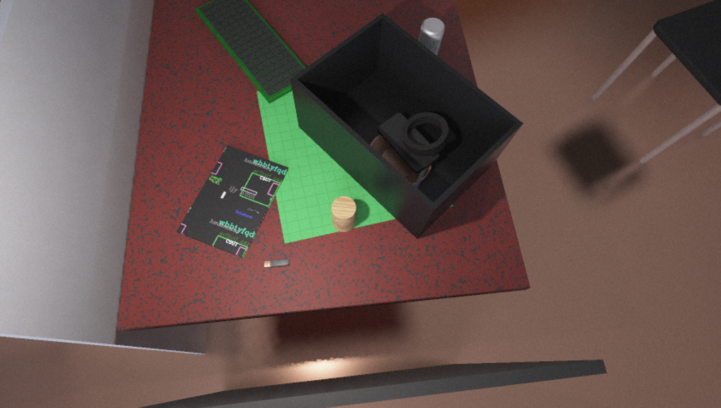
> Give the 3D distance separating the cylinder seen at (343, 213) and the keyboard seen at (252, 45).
533 mm
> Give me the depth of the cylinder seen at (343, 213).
780 mm
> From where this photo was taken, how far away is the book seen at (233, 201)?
859 mm
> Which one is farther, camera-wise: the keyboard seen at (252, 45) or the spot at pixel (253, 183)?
the keyboard seen at (252, 45)
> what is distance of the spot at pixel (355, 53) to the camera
880 mm
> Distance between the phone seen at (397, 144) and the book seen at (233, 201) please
379 mm
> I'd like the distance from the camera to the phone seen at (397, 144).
897 mm
